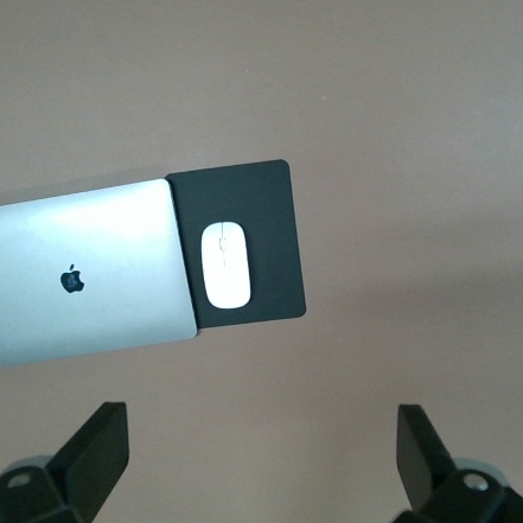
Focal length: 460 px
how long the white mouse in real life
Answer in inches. 4.5
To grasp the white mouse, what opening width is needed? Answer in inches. 2.2
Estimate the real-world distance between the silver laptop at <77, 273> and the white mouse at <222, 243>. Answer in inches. 7.7
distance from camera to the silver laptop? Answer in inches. 23.5
